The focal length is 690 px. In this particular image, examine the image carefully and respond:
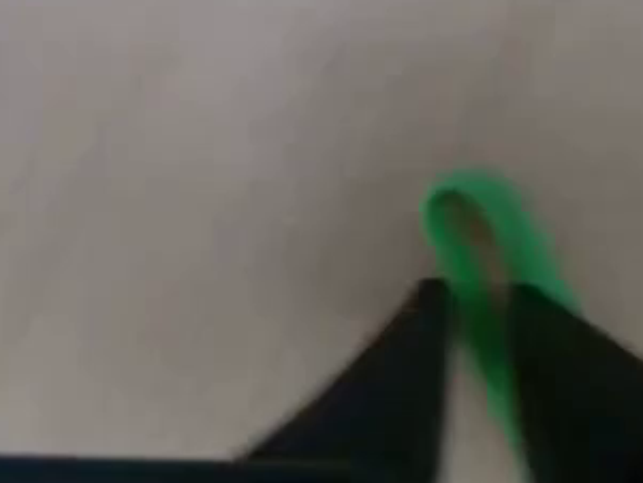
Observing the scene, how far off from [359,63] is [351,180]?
0.054ft

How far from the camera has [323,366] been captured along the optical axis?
0.10 metres

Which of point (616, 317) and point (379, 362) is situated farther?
point (616, 317)

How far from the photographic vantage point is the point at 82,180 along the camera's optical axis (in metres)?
0.10

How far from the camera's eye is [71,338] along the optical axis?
0.354 feet

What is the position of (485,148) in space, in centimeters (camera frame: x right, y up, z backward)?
(2.3, 1.3, -9.5)

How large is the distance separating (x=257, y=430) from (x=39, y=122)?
55 mm

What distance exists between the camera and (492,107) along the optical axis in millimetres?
94

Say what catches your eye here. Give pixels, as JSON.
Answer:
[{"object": "green rubber band", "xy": [471, 219]}]

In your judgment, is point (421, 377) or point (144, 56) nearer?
point (421, 377)

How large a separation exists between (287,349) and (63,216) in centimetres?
3.8

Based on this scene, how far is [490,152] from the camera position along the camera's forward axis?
0.312 ft

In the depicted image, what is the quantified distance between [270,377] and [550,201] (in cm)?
4.8

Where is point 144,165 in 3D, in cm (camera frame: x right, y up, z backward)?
(-2.5, 1.1, -10.1)

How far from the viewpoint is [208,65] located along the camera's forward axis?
0.319 feet

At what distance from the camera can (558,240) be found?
0.10 meters

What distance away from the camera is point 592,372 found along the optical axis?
72 mm
